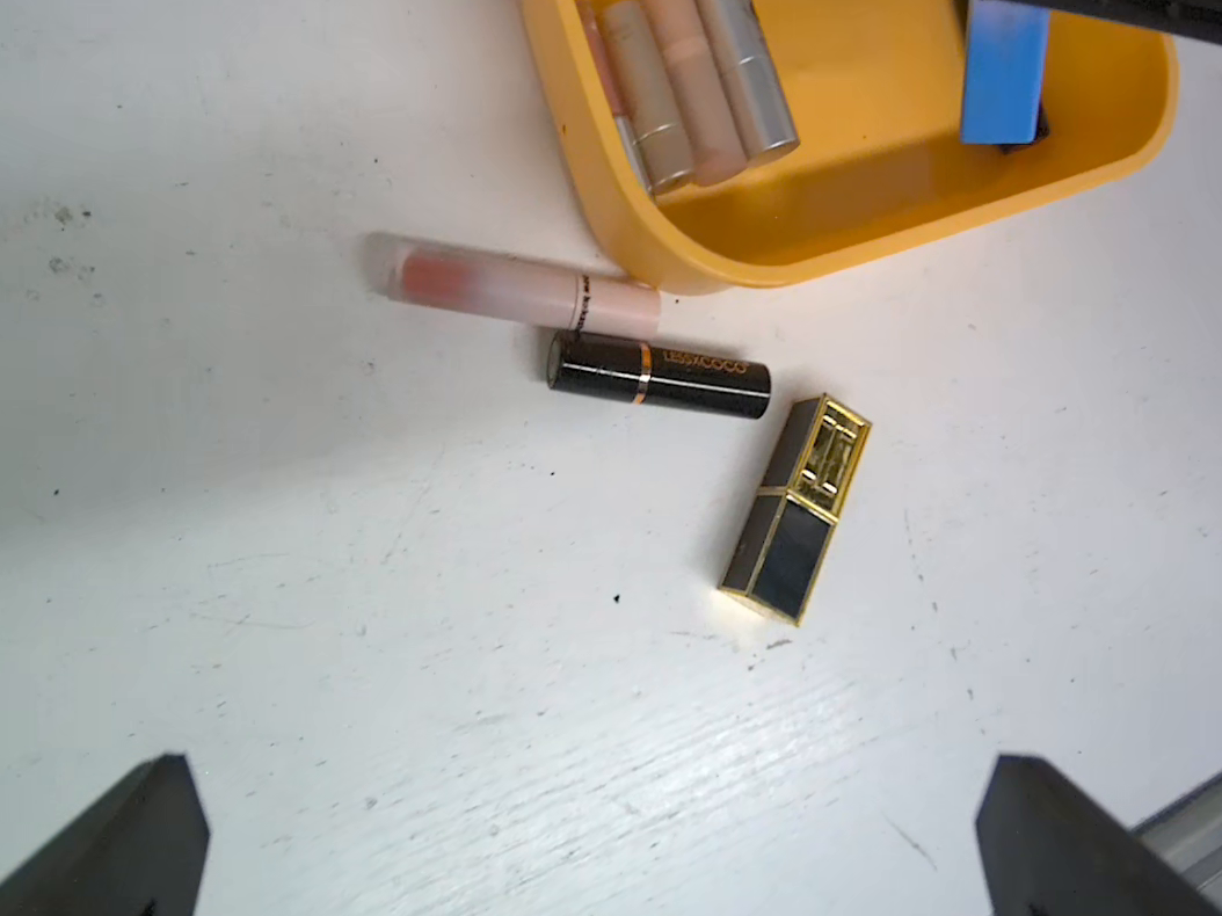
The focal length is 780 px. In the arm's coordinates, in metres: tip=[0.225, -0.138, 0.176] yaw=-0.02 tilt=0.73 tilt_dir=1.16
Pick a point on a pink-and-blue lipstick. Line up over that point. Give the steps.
Pink-and-blue lipstick: at (1005, 70)
Going straight down, the gripper lands at: (449, 629)
Offset right in the picture ≈ 0.129 m
Offset up in the picture ≈ 0.144 m
Picture right, in the arm's axes = (cos(yaw), sin(yaw)) = (cos(-0.02), sin(-0.02)) = (1.000, -0.020)
Picture up, in the arm's axes = (-sin(yaw), cos(yaw)) = (0.020, 1.000)
Move = offset right · picture right + offset up · picture up = 0.129 · (1.000, -0.020) + 0.144 · (0.020, 1.000) = (0.132, 0.141) m
New position = tip + move = (0.225, -0.138) + (0.132, 0.141) = (0.357, 0.003) m
Length of the move = √(0.132² + 0.141²) = 0.193 m
Lined up before moving (within 0.02 m)? 0.193 ≥ 0.02, so no
